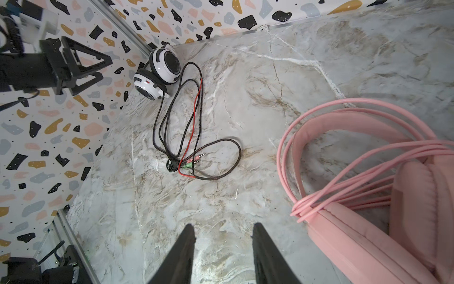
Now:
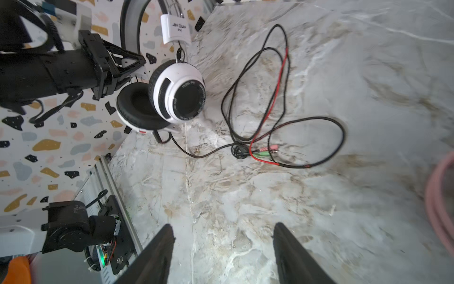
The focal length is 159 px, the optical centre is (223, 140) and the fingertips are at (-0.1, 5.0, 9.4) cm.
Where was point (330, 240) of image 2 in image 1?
[236, 218]
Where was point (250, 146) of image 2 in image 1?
[180, 160]
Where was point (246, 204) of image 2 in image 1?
[181, 211]
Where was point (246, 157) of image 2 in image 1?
[178, 170]
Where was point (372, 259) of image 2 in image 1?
[260, 221]
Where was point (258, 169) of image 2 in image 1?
[188, 179]
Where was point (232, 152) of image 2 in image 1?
[168, 169]
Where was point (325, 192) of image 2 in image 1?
[231, 182]
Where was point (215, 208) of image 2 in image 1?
[159, 223]
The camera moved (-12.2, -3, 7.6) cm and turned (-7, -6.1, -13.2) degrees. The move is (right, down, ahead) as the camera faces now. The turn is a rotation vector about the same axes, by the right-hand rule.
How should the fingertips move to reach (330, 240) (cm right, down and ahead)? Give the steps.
In image 1: (236, 218)
Lens distortion: small
With the camera's turn undone = (236, 218) rotated by (7, 6.1, 13.2) degrees = (237, 199)
Disparity in x = 237 - 330 = -93 px
Pixels from centre = 237 - 223 = 14 px
Depth = (focal length * move right - pixels from centre * move ahead) / disparity = (159 * (-12.2) - 14 * 7.6) / (-93) = (-1939.8 - 106.4) / (-93) = -2046.2 / (-93) = 22.0 cm
Right of the camera: about 14.9 cm
Down from the camera: about 13.0 cm
From the fingertips = (right, down, depth) - fingertips = (14.9, 13.0, 22.0) - (-0.1, 5.0, 9.4) = (15.0, 8.0, 12.6) cm
If I closed now, would that point be between the fingertips? no
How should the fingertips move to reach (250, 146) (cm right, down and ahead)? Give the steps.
In image 1: (180, 160)
Lens distortion: small
With the camera's turn undone = (180, 160) rotated by (7, 6.1, 13.2) degrees = (197, 132)
Disparity in x = 197 - 250 = -53 px
Pixels from centre = 197 - 223 = -26 px
Depth = (focal length * move right - pixels from centre * move ahead) / disparity = (159 * (-12.2) - (-26) * 7.6) / (-53) = (-1939.8 - (-197.6)) / (-53) = -1742.2 / (-53) = 32.9 cm
Right of the camera: about 5.5 cm
Down from the camera: about 1.1 cm
From the fingertips = (right, down, depth) - fingertips = (5.5, 1.1, 32.9) - (-0.1, 5.0, 9.4) = (5.6, -3.9, 23.5) cm
If I closed now, would that point be between the fingertips? no
